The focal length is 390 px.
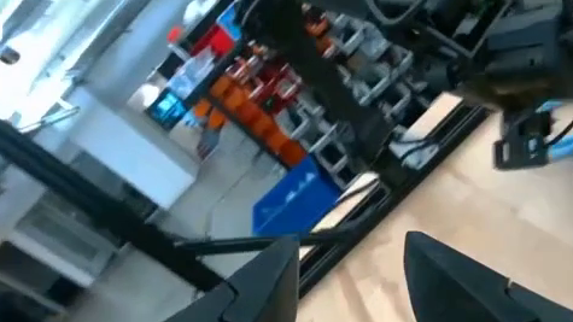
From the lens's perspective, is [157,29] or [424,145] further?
[157,29]

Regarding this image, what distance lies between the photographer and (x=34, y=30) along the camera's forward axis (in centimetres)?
390.9

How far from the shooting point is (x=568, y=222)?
1.320 feet

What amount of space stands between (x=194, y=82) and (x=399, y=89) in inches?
50.70

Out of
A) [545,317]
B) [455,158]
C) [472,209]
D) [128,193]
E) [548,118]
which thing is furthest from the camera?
[128,193]

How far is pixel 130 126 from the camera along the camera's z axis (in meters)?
5.008

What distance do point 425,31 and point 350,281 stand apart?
43.2 cm

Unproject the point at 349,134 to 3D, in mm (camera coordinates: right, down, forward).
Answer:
(101, -42, 619)

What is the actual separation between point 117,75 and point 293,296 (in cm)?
504.2

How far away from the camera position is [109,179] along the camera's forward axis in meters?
5.085

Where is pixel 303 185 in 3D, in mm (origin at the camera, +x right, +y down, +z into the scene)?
(115, 160, 2550)

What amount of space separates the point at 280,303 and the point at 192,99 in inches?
103.93

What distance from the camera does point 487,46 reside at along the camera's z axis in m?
0.331

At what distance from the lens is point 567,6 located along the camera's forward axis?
0.957ft

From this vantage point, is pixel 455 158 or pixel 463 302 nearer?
pixel 463 302

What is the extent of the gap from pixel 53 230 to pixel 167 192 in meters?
1.396

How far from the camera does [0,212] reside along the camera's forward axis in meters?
4.584

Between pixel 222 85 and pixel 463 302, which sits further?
pixel 222 85

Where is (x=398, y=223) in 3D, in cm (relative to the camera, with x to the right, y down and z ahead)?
(19.0, 10.6, 64.1)

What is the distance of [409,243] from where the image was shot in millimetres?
98

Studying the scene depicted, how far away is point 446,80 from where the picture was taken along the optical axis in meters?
0.364

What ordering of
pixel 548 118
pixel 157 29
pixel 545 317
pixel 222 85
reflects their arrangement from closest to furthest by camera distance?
pixel 545 317
pixel 548 118
pixel 222 85
pixel 157 29

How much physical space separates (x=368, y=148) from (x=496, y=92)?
11.47 inches
